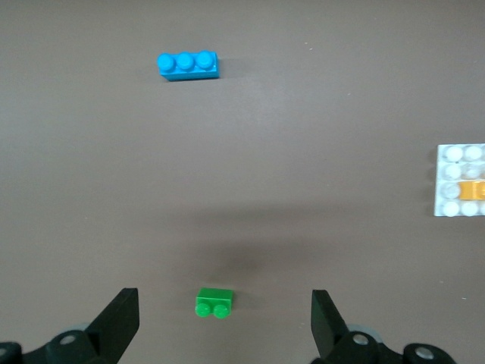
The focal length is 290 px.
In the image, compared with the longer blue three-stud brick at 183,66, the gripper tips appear lower.
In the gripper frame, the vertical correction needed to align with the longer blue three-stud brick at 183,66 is 22 cm up.
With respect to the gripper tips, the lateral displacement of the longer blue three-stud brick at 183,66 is 9 cm to the left.
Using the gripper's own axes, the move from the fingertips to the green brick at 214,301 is 4 cm to the left, 18 cm down and 35 cm forward.
